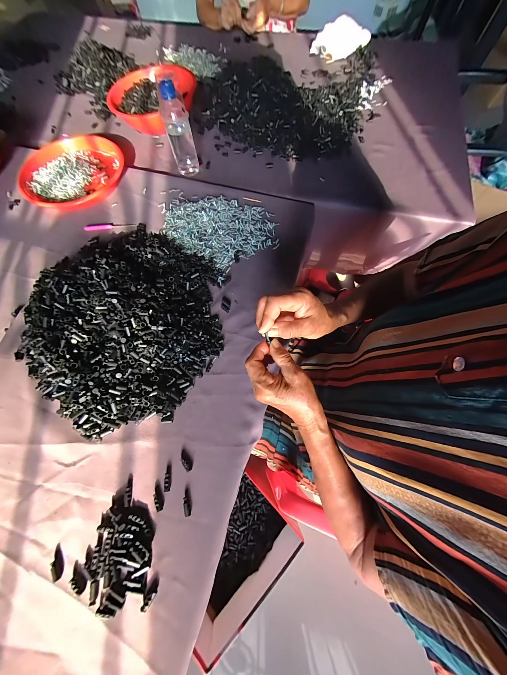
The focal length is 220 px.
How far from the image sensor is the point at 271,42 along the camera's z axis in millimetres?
792

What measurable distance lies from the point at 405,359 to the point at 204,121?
0.884 m

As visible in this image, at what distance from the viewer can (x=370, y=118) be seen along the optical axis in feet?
2.150

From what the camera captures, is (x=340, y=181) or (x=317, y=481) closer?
(x=317, y=481)

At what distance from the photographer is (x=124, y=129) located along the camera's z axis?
0.679 meters

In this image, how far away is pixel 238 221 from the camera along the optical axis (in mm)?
525

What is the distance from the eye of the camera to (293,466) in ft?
1.460

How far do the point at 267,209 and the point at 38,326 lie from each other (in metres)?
0.520

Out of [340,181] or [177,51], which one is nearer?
[340,181]

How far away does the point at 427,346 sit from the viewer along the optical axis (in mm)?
218

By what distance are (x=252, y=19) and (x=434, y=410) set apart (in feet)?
4.487

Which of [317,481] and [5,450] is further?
[5,450]

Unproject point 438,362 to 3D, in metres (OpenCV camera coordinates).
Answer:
(0.164, 0.022, 0.199)

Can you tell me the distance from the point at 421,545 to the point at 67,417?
48.5 centimetres

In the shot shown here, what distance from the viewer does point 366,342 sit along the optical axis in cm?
30.2

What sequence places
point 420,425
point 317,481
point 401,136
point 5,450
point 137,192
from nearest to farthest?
point 420,425 → point 317,481 → point 5,450 → point 137,192 → point 401,136

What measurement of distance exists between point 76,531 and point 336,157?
939 millimetres

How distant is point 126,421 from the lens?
371mm

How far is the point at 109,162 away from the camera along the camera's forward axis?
595 millimetres

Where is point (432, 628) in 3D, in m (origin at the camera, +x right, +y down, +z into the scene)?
(0.137, 0.222, 0.172)

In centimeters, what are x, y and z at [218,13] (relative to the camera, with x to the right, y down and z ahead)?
(-11.9, -111.2, 77.0)

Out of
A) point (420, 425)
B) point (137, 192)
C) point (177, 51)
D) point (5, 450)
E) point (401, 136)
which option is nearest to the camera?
point (420, 425)

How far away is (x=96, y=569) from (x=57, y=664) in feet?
0.318
